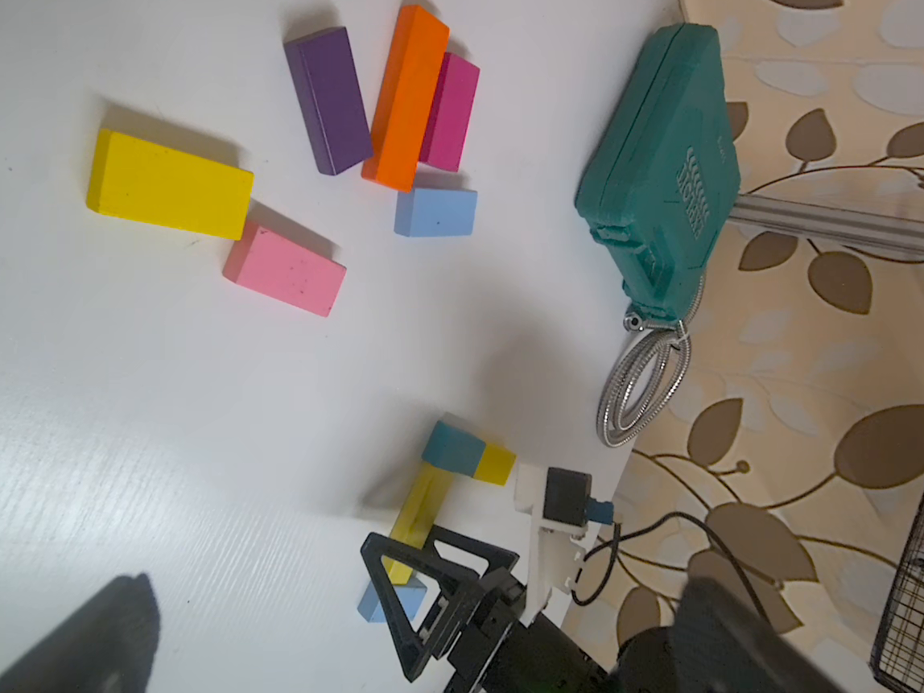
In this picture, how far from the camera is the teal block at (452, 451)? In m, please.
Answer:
0.414 m
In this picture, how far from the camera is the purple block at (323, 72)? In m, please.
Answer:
0.255 m
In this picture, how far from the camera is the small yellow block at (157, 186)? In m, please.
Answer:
0.214 m
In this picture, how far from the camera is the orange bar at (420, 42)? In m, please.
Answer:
0.290 m
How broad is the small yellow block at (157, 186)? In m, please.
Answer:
0.028 m
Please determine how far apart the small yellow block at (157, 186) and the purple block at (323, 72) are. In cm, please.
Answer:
9.3 cm
